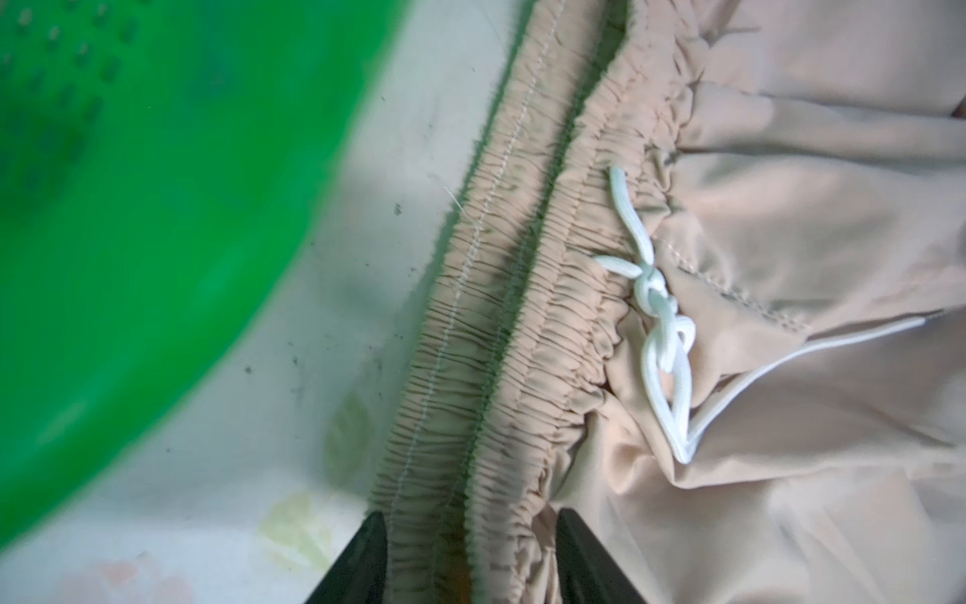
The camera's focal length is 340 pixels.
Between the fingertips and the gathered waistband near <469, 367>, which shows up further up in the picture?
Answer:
the gathered waistband near <469, 367>
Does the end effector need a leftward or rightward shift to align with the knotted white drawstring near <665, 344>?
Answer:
right
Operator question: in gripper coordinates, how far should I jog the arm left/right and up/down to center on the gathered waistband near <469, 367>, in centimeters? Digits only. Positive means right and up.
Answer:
0.1, 2.2
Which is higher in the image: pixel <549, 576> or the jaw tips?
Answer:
the jaw tips
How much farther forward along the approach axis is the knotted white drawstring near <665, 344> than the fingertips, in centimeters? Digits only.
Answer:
4.1
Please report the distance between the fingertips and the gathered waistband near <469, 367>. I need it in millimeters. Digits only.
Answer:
46
